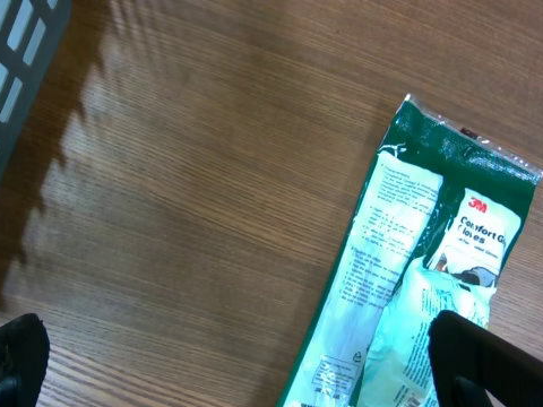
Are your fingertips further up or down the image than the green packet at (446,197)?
down
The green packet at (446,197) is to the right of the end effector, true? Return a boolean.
true
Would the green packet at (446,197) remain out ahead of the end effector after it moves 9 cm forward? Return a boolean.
true
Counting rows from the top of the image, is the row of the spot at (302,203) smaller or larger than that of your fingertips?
smaller
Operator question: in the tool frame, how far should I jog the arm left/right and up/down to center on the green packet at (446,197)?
15.8 cm to the right, 4.5 cm down
